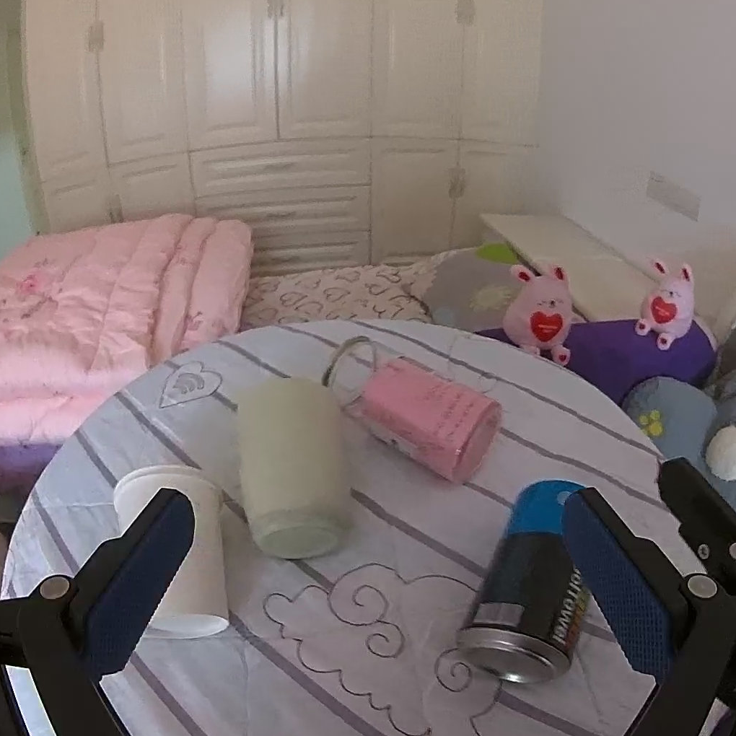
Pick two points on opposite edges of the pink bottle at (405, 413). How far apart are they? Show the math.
Physical span ≈ 6.2 cm
Opposite edges: (390, 444), (427, 369)
Span in pixels = √((427 − 390)² + (444 − 369)²) = 84 px
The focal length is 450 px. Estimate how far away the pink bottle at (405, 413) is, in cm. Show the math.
Distance = focal length × physical span / span in pixels = 450 × 6.2 / 84 = 33.2 cm
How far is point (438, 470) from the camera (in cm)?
30.9
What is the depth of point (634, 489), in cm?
30.7
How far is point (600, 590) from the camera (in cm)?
8.2
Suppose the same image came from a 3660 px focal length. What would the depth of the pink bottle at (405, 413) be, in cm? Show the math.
Distance = focal length × physical span / span in pixels = 3660 × 6.2 / 84 = 270.1 cm
